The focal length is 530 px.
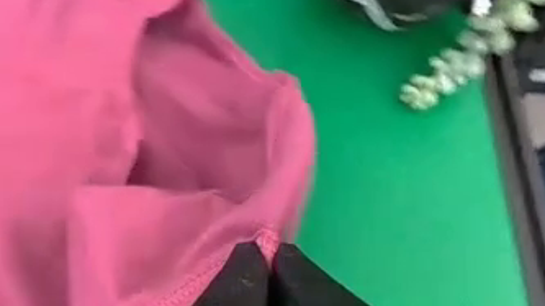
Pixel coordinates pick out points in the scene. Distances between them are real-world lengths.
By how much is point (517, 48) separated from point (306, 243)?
330 millimetres

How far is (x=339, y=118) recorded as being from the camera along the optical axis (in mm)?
281

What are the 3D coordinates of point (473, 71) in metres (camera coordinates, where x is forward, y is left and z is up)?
(0.283, -0.099, 0.041)

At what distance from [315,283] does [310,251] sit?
0.534 ft

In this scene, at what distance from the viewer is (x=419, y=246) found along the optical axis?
0.835ft

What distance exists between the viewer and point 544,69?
1.672ft

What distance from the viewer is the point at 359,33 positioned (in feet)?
1.02

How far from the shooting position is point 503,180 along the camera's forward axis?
27.9 cm

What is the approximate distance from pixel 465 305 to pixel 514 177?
0.243 ft

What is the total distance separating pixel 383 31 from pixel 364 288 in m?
0.15

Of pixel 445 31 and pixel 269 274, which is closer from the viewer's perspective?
pixel 269 274

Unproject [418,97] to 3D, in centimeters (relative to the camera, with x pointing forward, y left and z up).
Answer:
(28.4, -7.3, 2.8)

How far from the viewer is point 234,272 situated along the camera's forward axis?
0.287ft

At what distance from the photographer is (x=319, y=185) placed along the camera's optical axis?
0.26m

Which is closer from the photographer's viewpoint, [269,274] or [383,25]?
[269,274]

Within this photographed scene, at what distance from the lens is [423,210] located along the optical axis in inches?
10.38

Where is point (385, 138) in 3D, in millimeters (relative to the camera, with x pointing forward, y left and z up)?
(280, -56, 7)

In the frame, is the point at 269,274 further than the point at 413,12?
No

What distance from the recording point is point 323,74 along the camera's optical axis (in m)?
0.29

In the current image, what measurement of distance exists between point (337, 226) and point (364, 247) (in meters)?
0.01

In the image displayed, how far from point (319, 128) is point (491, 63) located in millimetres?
111
